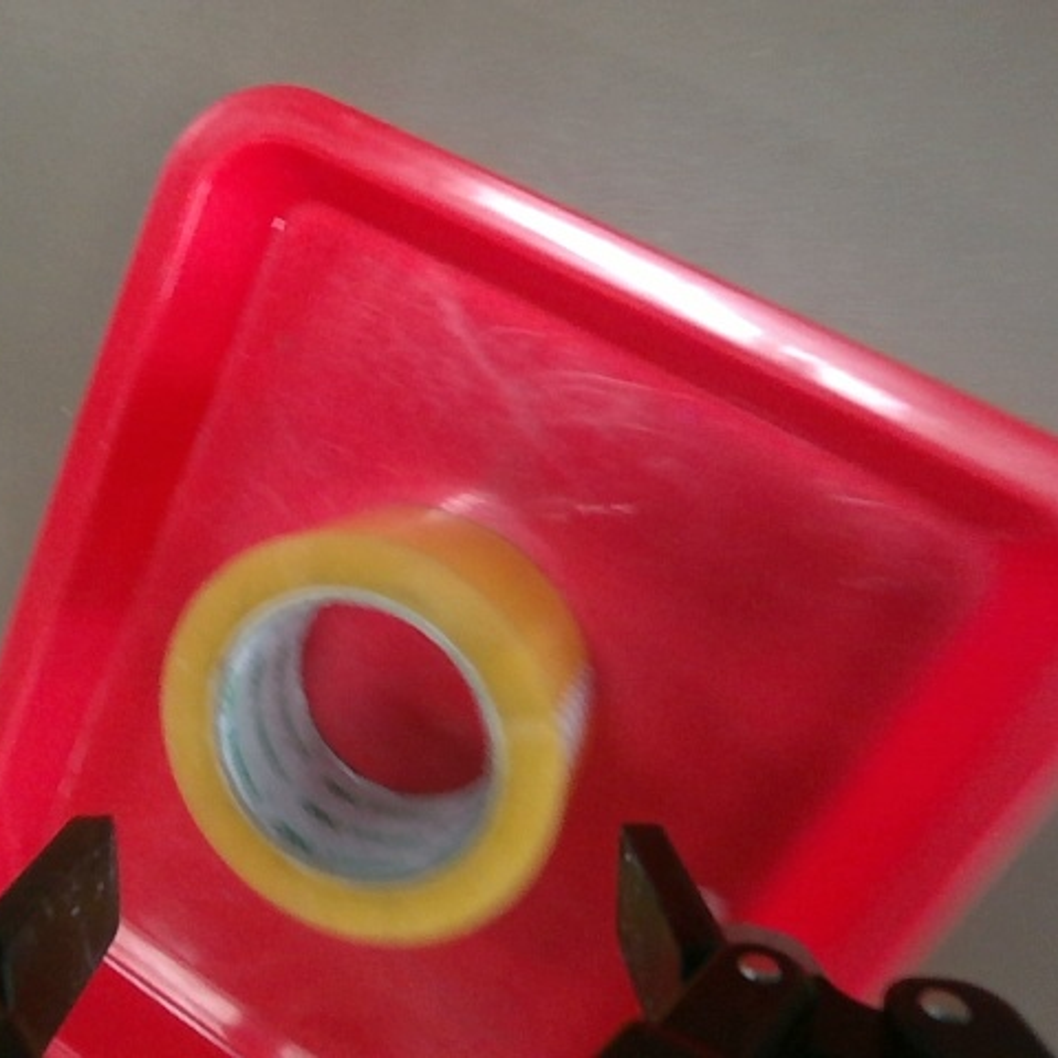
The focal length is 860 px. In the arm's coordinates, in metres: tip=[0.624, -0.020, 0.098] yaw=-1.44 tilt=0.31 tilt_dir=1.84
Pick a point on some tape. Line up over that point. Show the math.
Tape: pixel (375, 719)
Spot straight below the gripper: (490, 683)
Gap right in the picture ≈ -0.037 m
Gap up in the picture ≈ -0.016 m
Picture right, in the arm's axes = (cos(yaw), sin(yaw)) = (cos(-1.44), sin(-1.44)) = (0.130, -0.991)
Picture up, in the arm's axes = (-sin(yaw), cos(yaw)) = (0.991, 0.130)
Move = gap right · picture right + gap up · picture up = -0.037 · (0.130, -0.991) + (-0.016) · (0.991, 0.130) = (-0.021, 0.035) m
Goal = tip + move = (0.624, -0.020) + (-0.021, 0.035) = (0.603, 0.015) m
Length of the move = √((-0.021)² + 0.035²) = 0.041 m
Lined up before the move (within 0.02 m)? 0.041 ≥ 0.02, so no
